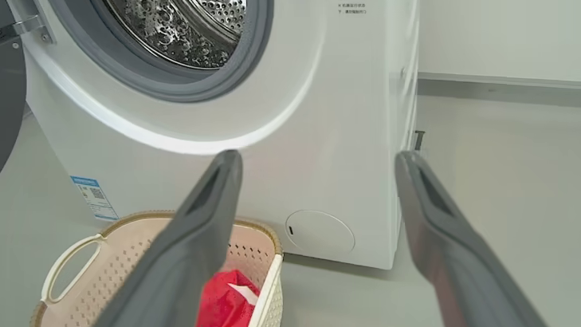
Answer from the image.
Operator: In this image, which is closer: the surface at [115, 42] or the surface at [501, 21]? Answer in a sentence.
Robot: Of the surface at [115, 42] and the surface at [501, 21], the lower depth value goes to the surface at [115, 42].
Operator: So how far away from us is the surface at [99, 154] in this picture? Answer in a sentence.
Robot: The camera depth at the surface at [99, 154] is 62.9 centimeters.
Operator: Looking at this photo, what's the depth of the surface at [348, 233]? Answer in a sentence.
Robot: The distance between the lens and the surface at [348, 233] is 56.1 centimeters.
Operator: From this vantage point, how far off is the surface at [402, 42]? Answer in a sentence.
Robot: The picture puts the surface at [402, 42] at a depth of 47.8 centimeters.
